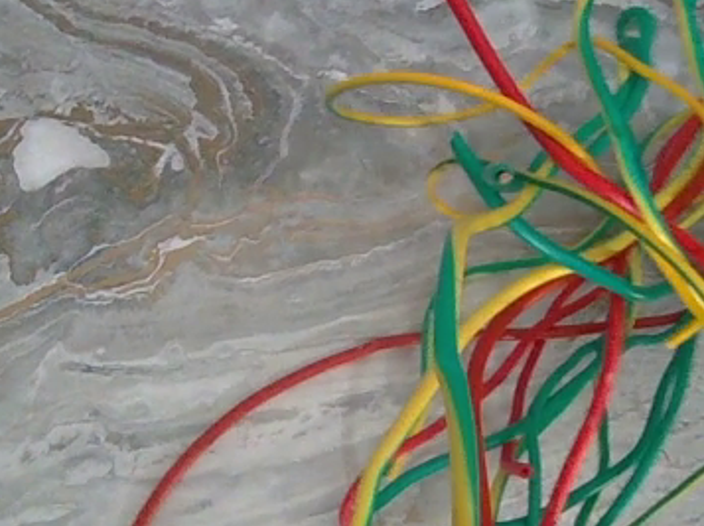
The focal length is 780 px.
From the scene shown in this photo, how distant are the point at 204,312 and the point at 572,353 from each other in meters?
0.10

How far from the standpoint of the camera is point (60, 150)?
0.20m

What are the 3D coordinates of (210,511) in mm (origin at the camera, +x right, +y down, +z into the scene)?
(-33, 59, 184)

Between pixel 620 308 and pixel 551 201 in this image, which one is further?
pixel 551 201

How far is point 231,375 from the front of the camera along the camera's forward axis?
19.4 cm

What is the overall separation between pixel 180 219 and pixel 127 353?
3.6cm

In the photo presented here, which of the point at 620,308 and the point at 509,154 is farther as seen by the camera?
the point at 509,154

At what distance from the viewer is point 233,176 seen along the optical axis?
0.688 feet

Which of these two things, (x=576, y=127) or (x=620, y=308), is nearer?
(x=620, y=308)

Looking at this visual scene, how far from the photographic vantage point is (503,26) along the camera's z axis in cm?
23.8

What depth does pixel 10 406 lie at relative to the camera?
185mm

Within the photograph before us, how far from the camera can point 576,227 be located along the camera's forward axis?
22.1cm

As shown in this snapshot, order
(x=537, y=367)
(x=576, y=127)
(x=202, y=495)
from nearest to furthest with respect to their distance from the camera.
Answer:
(x=202, y=495)
(x=537, y=367)
(x=576, y=127)

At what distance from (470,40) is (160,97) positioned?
0.09 meters

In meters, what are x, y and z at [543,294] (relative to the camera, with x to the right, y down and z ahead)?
(0.053, 0.009, 0.209)

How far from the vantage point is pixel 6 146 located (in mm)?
202

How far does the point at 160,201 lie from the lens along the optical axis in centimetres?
20.4

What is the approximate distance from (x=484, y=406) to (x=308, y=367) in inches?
1.86

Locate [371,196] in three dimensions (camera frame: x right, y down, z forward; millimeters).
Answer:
(6, -18, 214)

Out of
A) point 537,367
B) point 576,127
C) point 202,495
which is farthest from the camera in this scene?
point 576,127

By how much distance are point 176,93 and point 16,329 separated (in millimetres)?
72

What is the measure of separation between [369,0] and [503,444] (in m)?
0.13

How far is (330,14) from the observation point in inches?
9.00
